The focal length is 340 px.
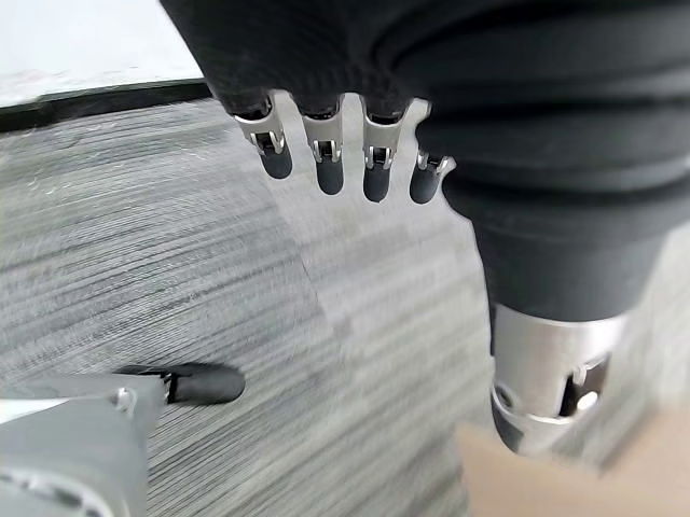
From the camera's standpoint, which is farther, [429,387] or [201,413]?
[429,387]

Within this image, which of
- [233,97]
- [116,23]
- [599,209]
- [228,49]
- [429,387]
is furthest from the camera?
[429,387]

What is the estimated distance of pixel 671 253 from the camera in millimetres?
1159

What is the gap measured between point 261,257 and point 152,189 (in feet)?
0.680

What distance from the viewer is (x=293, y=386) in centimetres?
61.0

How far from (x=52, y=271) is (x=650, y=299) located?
1.487 meters

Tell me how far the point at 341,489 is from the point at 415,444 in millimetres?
169

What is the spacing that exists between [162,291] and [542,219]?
60.5cm

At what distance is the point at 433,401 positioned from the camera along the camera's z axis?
716 mm

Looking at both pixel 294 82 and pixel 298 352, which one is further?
pixel 298 352

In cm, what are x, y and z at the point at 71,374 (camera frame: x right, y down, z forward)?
(-41.1, 14.2, 49.1)

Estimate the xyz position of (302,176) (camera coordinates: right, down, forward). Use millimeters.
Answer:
(-104, -200, 674)

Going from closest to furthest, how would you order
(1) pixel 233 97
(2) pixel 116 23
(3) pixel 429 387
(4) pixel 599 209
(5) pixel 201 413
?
1. (4) pixel 599 209
2. (1) pixel 233 97
3. (2) pixel 116 23
4. (5) pixel 201 413
5. (3) pixel 429 387

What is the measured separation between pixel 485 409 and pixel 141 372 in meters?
0.683

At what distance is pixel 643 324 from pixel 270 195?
1144mm

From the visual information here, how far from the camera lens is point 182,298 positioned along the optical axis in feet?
1.837

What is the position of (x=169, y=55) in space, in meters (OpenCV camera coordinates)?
(-0.285, -0.340, 0.524)

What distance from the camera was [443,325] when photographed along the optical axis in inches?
29.73

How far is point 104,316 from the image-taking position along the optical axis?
20.32 inches

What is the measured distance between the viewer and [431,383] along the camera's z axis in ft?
2.363

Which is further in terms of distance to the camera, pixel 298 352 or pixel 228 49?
pixel 298 352

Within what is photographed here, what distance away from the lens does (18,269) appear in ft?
1.586

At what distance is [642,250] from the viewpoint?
0.050 meters
